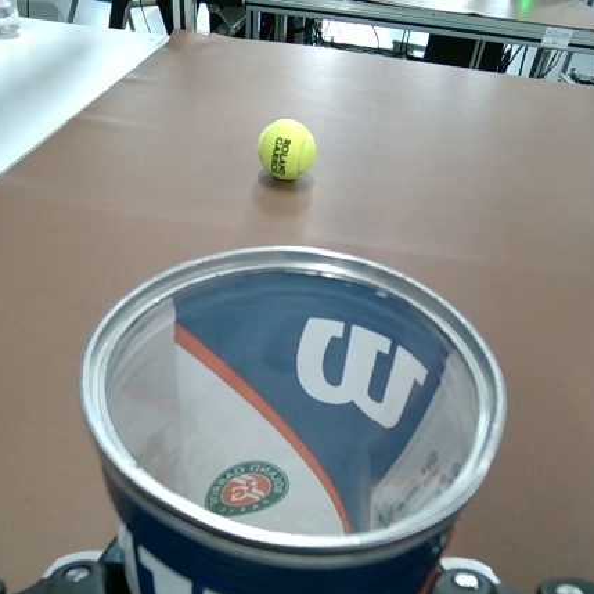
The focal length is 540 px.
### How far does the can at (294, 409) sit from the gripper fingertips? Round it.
approximately 4 centimetres

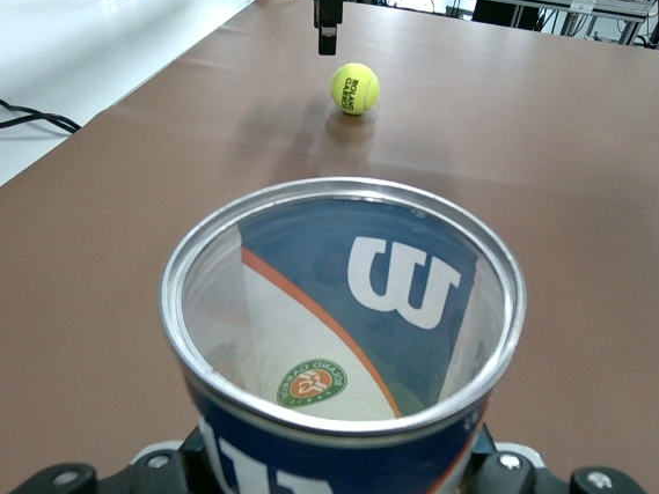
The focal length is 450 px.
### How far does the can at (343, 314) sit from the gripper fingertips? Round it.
approximately 4 centimetres

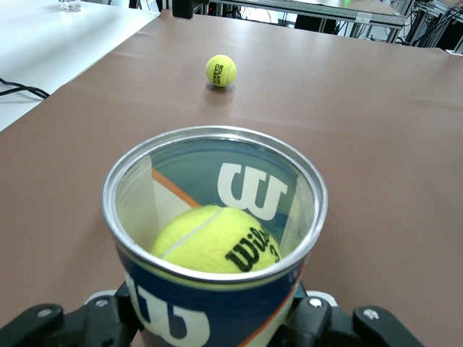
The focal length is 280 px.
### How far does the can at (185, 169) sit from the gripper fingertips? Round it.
approximately 7 centimetres

